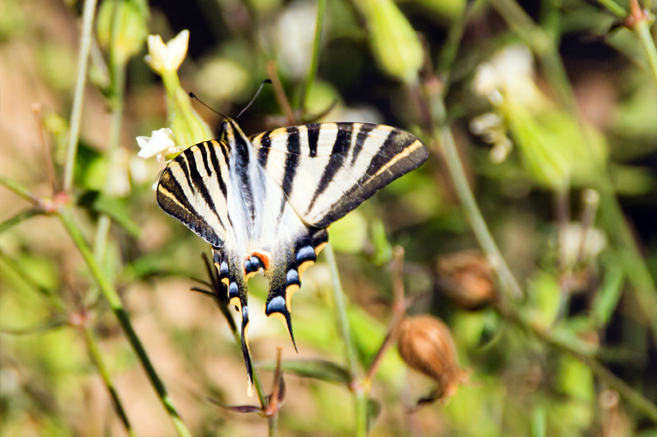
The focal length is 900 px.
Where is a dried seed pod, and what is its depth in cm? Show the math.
Location: (431, 352)
Opposite edges: (408, 317), (456, 390)
Span in pixels = √((456 − 408)² + (390 − 317)²) = 87 px
Physical span ≈ 1.8 cm
Depth = focal length × physical span / span in pixels = 900 × 1.8 / 87 = 18.6 cm
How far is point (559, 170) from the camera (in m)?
0.20
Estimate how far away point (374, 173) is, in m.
0.15
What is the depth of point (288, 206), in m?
0.16
